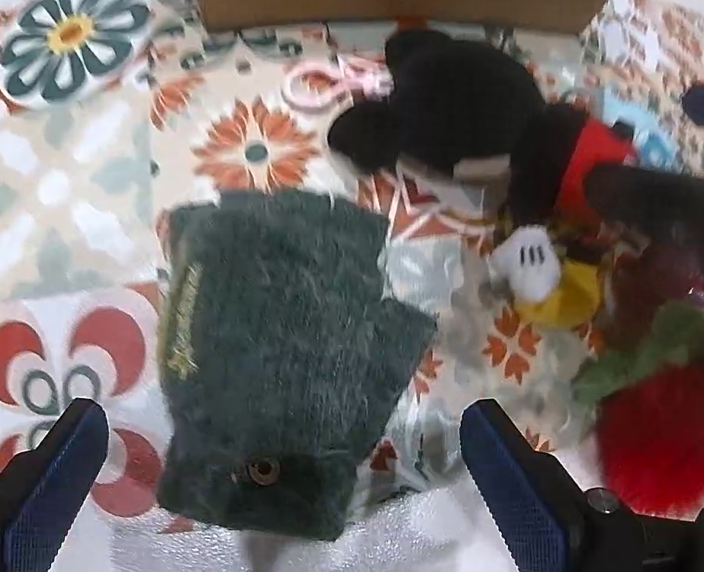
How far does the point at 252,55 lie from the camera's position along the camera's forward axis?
203 millimetres

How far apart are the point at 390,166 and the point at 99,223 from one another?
0.401 feet

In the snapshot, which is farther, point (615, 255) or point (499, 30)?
point (499, 30)

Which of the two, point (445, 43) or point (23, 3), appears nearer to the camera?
point (445, 43)

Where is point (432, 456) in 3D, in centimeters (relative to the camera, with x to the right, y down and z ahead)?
(3.3, 6.6, 17.3)

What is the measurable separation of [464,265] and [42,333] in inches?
6.94

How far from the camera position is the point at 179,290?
13.8cm

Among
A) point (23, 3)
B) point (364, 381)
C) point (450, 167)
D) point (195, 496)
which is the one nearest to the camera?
point (195, 496)

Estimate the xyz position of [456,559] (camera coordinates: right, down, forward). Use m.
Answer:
(0.046, 0.110, 0.164)

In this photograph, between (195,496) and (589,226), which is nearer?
(195,496)

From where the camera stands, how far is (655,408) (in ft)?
0.494

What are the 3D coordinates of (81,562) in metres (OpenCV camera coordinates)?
(-0.102, 0.111, 0.139)

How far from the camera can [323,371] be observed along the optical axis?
5.67 inches

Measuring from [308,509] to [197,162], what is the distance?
0.142 meters

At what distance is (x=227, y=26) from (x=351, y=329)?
15.9 centimetres

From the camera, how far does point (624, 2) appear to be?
0.275 meters

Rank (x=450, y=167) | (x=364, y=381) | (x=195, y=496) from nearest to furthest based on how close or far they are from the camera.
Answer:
(x=195, y=496)
(x=364, y=381)
(x=450, y=167)

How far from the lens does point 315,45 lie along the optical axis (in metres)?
0.210

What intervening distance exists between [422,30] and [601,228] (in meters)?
0.122

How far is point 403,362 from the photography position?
0.537 feet

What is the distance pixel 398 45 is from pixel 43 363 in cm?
20.8

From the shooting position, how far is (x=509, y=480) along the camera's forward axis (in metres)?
0.093

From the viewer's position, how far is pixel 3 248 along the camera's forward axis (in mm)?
162
